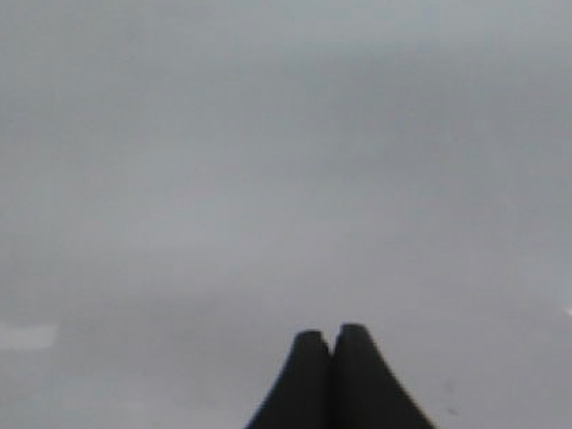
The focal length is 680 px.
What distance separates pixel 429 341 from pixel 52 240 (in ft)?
0.41

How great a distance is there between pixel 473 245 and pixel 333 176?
0.05 meters

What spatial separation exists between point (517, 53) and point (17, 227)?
0.17 m

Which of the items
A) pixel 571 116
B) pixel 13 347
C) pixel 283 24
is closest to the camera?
pixel 571 116

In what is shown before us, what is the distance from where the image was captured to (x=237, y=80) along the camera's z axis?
0.21 metres

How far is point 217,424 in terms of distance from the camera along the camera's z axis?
21.4cm

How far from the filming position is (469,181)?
0.20 metres

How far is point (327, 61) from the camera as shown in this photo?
20.5cm

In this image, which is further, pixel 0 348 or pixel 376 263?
pixel 0 348

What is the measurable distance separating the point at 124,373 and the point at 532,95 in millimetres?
151

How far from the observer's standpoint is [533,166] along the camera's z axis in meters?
0.19

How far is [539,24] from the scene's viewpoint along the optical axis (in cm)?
18.9

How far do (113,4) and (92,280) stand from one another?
0.290 ft

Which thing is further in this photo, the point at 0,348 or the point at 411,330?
the point at 0,348

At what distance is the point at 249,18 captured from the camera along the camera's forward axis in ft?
0.69

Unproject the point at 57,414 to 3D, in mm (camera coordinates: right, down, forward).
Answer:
(-72, 64, 227)

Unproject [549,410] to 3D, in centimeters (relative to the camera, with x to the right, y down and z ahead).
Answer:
(7.4, 5.5, 18.9)

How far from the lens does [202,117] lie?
0.21 meters

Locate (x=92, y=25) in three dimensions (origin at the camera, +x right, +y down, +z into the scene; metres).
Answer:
(-0.062, -0.061, 0.223)

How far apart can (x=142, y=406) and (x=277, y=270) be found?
61 millimetres

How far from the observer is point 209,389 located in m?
0.21

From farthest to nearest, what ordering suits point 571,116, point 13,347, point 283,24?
point 13,347 → point 283,24 → point 571,116

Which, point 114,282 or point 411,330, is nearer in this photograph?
point 411,330
